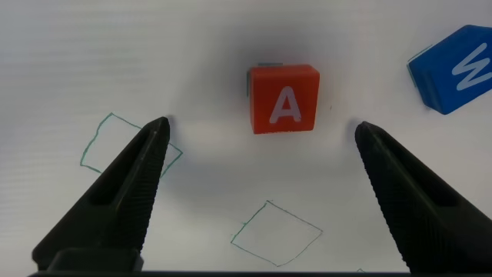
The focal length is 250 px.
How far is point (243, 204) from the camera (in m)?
0.163
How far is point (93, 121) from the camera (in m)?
0.125
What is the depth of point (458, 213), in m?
0.072
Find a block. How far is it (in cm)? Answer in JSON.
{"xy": [282, 85], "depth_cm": 10.9}
